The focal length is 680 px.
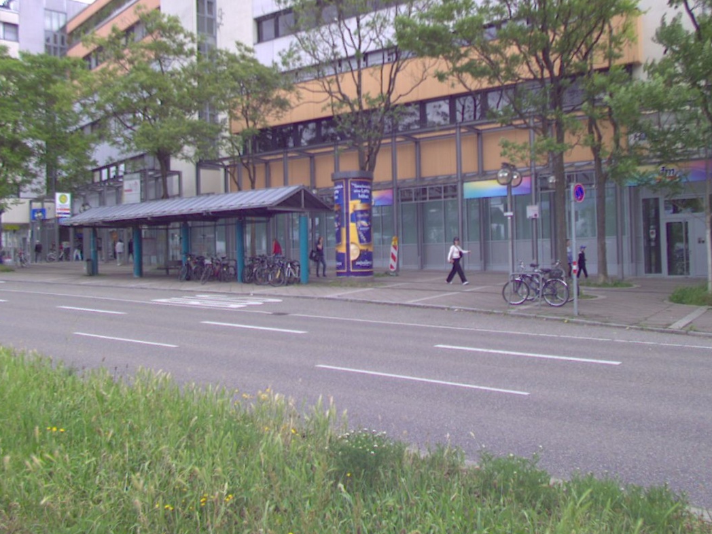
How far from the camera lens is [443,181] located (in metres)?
32.8

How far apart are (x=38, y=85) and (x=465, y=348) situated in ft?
114

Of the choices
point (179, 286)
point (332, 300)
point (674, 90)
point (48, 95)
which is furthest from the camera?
point (48, 95)

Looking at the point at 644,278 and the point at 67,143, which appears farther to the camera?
the point at 67,143

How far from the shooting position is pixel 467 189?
96.6ft

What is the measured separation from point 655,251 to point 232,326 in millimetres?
22120

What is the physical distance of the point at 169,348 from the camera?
1099 cm

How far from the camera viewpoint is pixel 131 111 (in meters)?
32.6

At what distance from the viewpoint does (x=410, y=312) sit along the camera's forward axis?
17984 mm

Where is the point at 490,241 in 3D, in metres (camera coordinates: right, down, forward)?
(6.23, -1.17, 31.51)

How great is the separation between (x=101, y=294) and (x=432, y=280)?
12.8 m

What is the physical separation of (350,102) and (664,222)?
13.9m

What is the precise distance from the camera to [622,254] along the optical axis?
25.8 m

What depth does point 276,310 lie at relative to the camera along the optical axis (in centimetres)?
1902

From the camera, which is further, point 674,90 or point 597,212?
point 597,212

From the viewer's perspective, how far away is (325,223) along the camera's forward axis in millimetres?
37019

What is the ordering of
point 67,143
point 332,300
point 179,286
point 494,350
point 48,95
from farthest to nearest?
point 48,95 → point 67,143 → point 179,286 → point 332,300 → point 494,350

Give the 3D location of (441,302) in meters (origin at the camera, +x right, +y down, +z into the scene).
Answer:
(2.41, 0.97, 19.19)

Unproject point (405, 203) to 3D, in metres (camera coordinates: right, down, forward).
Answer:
(2.53, -3.12, 34.12)

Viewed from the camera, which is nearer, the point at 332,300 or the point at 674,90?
the point at 674,90

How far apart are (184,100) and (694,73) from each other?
76.6 feet

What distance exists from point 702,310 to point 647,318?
90.4 inches

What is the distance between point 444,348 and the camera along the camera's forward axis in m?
11.1
